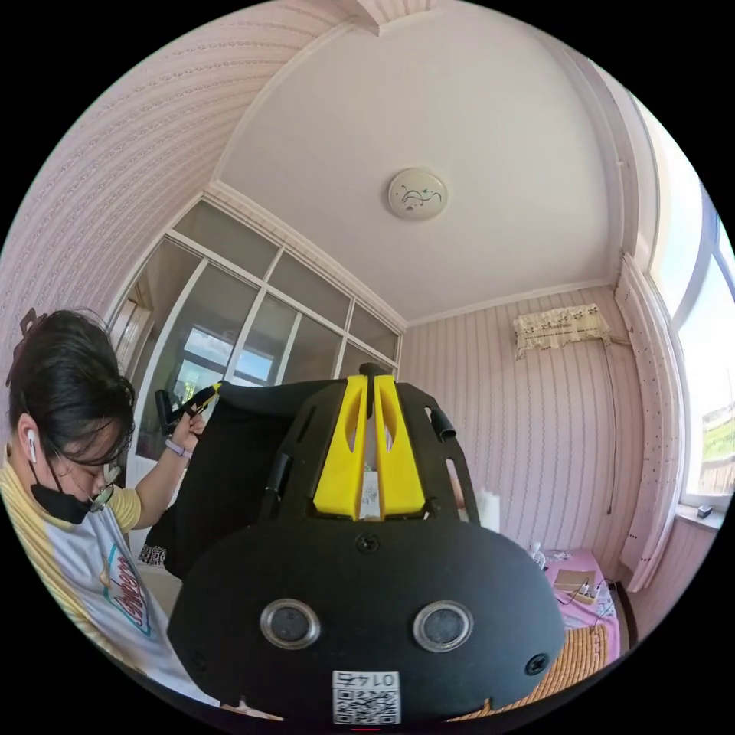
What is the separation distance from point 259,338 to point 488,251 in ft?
7.368

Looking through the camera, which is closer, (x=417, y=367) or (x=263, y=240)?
(x=263, y=240)

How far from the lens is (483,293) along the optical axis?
7.040 feet

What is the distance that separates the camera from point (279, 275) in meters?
1.892

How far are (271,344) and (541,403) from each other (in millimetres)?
2636

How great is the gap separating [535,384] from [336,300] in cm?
231.8

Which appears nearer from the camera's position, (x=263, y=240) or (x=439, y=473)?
(x=439, y=473)

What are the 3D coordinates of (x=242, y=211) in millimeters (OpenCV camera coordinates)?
(-1133, -1493, 1442)

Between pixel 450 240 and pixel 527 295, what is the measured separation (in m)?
1.142

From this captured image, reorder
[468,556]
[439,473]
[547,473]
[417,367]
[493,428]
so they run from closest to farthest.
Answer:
1. [468,556]
2. [439,473]
3. [547,473]
4. [493,428]
5. [417,367]

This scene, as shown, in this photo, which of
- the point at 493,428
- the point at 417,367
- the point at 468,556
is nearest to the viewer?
the point at 468,556

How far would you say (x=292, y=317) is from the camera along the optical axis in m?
2.050

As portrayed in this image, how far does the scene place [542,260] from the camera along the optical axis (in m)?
1.421

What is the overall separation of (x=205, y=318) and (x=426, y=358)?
2544 millimetres

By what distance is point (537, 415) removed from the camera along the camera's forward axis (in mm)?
1640

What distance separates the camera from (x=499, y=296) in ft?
6.925

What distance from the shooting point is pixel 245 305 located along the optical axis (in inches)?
66.48

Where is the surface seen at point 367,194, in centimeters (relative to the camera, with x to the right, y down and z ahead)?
(1.0, -137.2, 130.0)

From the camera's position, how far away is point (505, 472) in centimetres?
170.4

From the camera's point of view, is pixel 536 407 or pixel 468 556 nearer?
pixel 468 556

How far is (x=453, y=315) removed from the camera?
8.701 ft

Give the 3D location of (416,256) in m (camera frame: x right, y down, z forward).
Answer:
(0.497, -1.145, 1.881)

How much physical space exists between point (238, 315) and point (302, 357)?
767 mm
